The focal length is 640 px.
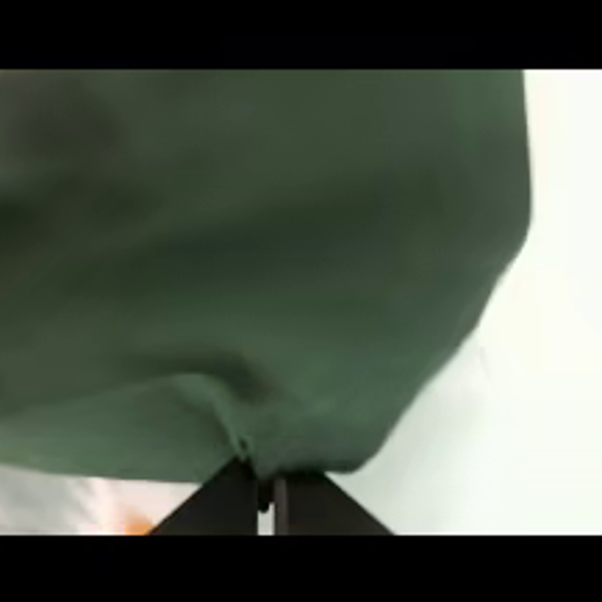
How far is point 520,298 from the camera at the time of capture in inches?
10.98

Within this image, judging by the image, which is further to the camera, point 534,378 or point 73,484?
point 73,484

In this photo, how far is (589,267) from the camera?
26.5 centimetres

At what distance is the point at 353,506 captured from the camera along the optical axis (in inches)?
5.68

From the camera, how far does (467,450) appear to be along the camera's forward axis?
0.983ft

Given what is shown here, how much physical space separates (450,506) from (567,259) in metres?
0.127

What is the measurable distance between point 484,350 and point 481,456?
5.0 cm

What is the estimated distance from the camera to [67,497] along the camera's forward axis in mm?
409

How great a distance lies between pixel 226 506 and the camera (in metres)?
0.142

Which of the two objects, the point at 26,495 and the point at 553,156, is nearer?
the point at 553,156

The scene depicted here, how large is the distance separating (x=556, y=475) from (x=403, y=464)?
0.068m

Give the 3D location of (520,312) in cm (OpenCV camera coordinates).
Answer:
(9.4, 0.5, 28.0)

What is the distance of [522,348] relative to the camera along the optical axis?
28.3 centimetres

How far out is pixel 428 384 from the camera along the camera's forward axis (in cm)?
30.3

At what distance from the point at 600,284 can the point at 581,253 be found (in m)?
0.014

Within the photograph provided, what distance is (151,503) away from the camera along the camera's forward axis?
1.238 feet

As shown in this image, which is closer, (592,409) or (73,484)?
(592,409)

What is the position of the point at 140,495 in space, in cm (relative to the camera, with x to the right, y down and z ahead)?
(-9.9, 12.0, 38.1)

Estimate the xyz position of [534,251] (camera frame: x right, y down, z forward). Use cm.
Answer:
(9.6, -2.0, 27.2)

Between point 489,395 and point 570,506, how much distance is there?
0.193ft

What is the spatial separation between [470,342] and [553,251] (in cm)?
5.3
